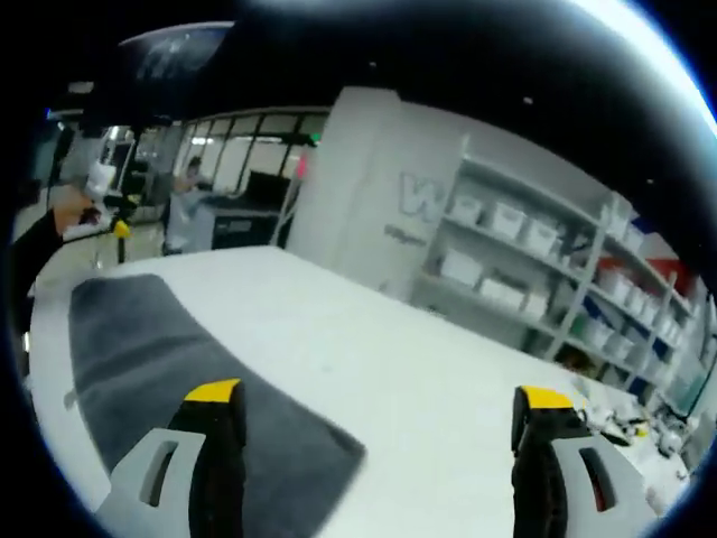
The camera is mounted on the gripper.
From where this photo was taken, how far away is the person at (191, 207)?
The person at (191, 207) sits about 1.848 m away.
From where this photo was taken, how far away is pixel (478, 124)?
Pixel (478, 124) sits about 2.162 m away.
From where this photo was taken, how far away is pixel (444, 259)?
Pixel (444, 259) sits about 2.235 m away.
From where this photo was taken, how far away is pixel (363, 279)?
Pixel (363, 279) sits about 2.842 m away.
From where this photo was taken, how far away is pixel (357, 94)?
Pixel (357, 94) sits about 2.304 m away.
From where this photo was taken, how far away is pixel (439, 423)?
Pixel (439, 423) sits about 0.388 m away.
